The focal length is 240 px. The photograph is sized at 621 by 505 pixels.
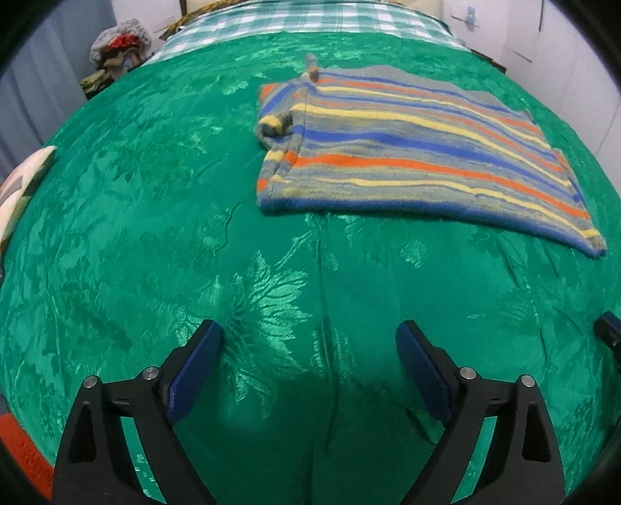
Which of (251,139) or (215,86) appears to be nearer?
(251,139)

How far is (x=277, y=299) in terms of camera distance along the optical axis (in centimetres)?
12.0

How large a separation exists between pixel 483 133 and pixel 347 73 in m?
0.18

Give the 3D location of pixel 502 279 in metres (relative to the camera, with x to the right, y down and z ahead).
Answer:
(0.124, 0.014, 0.114)

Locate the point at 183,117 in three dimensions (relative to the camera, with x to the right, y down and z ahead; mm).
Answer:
(-154, -172, 228)

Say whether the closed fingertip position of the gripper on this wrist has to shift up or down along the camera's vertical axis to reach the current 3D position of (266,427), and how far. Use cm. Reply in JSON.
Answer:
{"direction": "down", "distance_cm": 4.5}

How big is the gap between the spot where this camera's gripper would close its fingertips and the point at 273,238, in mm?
50

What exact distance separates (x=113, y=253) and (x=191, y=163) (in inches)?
3.94

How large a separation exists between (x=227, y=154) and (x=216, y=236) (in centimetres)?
8.5

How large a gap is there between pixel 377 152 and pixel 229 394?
0.19m

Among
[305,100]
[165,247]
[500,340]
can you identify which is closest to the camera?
[500,340]

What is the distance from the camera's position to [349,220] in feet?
0.46

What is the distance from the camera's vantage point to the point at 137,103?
306 mm

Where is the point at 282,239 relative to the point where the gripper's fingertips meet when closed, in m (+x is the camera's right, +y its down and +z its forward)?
(-0.014, -0.045, 0.006)

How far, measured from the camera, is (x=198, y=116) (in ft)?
0.73

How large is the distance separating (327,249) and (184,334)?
9.2 centimetres

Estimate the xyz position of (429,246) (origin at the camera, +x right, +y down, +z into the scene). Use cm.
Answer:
(7.2, -0.6, 12.8)

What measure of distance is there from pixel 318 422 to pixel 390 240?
0.10 metres

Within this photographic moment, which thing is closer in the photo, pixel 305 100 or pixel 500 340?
pixel 500 340

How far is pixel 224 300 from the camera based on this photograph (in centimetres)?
12.1

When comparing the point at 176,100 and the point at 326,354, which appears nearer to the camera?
the point at 326,354

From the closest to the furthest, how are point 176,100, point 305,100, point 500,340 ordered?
point 500,340 < point 305,100 < point 176,100

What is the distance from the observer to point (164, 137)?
0.685 feet

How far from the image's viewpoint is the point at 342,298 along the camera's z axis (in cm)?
11.7

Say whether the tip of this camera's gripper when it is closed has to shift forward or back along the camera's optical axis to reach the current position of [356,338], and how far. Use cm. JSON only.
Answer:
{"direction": "back", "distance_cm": 2.3}

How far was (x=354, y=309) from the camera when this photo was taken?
0.11 meters

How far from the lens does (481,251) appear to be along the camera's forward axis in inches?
4.89
